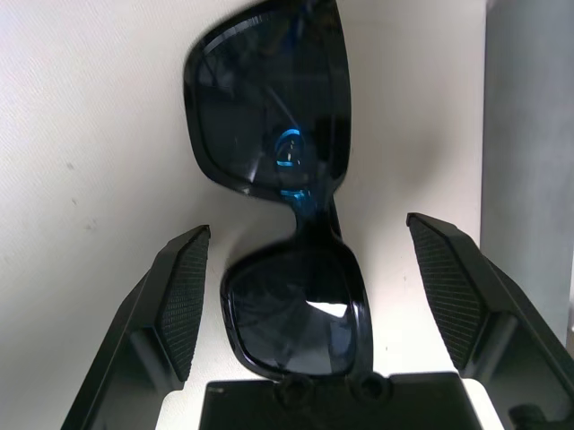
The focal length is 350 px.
**Question:** camera to point <106, 356> distance pls
**Answer:** approx. 7.3 centimetres

**Question:** Give me the range from the camera to point <38, 397>.
**Answer:** approx. 13.8 centimetres

**Question:** camera distance: point <425, 79> less than point <447, 316>?
**Answer:** no

**Question:** Quick one: point <403, 115> nearer the lens than point <288, 16>?
**Answer:** no

